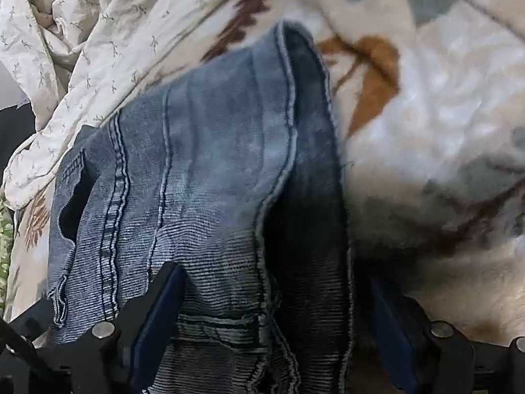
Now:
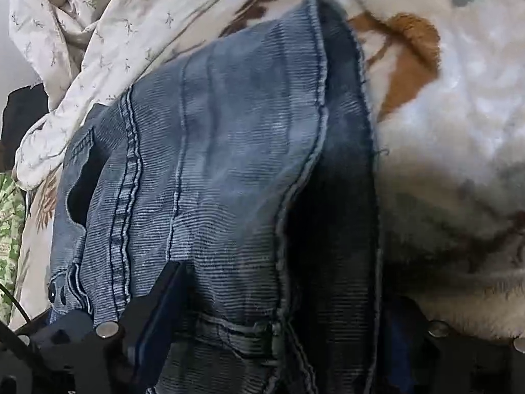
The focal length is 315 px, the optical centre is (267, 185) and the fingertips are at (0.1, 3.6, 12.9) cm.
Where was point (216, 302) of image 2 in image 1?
[202, 302]
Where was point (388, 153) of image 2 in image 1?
[354, 165]
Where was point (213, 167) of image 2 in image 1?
[194, 183]
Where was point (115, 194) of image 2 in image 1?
[104, 210]
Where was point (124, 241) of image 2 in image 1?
[113, 254]
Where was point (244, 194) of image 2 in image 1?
[223, 205]
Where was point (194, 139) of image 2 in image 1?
[177, 159]
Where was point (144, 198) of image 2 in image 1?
[131, 213]
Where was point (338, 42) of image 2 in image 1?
[306, 67]
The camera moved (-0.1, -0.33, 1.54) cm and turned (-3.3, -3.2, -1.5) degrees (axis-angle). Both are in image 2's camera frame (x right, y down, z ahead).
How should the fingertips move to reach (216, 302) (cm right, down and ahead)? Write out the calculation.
In image 1: (202, 302)
Lens distortion: small
With the camera's turn undone = (202, 302) rotated by (3.3, 3.2, 1.5) degrees = (219, 279)
Parallax in y = 279 − 302 = -23 px
Pixels from centre = 279 − 185 = 94 px
Depth = (focal length × move down − pixels from centre × move ahead) / parallax = (315 × (-0.33) − 94 × 1.54) / (-23) = (-103.95 − 144.76) / (-23) = -248.71 / (-23) = 10.8 cm
Right of the camera ≈ -1.9 cm
Down from the camera ≈ 4.3 cm
Offset = (right, down, depth) − fingertips = (-1.9, 4.3, 10.8) − (0.1, 3.6, 12.9) = (-2.0, 0.7, -2.1) cm
Between the fingers? yes
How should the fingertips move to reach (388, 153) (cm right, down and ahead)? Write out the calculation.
In image 1: (354, 165)
Lens distortion: too large to triangulate
Depth ≈ 11.0 cm
Right of the camera ≈ 4.4 cm
Down from the camera ≈ -1.2 cm
Offset = (right, down, depth) − fingertips = (4.4, -1.2, 11.0) − (0.1, 3.6, 12.9) = (4.3, -4.8, -1.9) cm
Between the fingers? no
